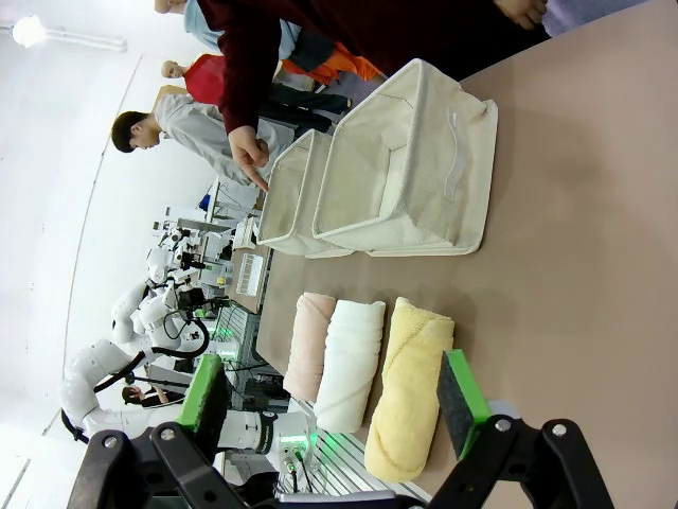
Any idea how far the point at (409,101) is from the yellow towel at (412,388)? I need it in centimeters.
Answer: 41.4 cm
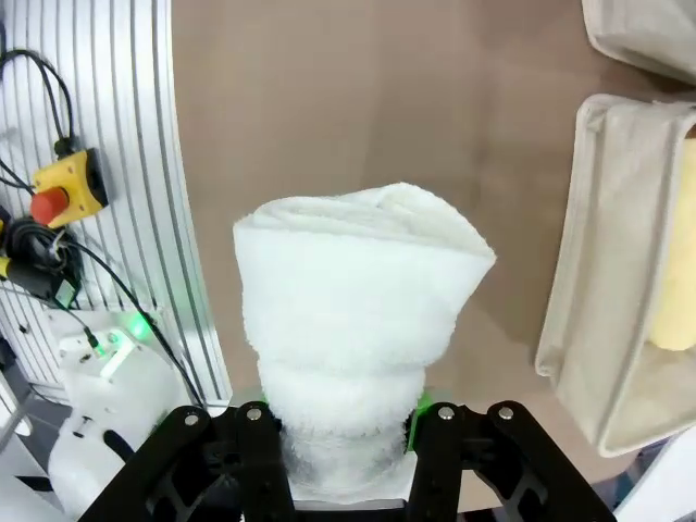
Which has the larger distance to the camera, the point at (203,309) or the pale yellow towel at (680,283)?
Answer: the point at (203,309)
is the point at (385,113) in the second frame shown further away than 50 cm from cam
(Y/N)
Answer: N
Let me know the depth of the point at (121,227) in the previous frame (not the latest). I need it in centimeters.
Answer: 460.0 cm
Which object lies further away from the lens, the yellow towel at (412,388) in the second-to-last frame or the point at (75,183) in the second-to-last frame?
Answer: the point at (75,183) in the second-to-last frame
